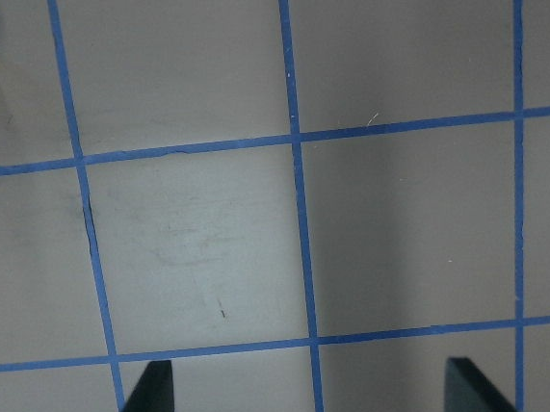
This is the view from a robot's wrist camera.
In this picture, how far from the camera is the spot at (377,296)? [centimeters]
51.6
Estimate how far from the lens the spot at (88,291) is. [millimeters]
519
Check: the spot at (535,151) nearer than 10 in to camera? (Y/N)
N
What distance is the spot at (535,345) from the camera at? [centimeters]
52.4
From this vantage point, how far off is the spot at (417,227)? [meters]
0.502
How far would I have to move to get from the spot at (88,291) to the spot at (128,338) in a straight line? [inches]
2.9
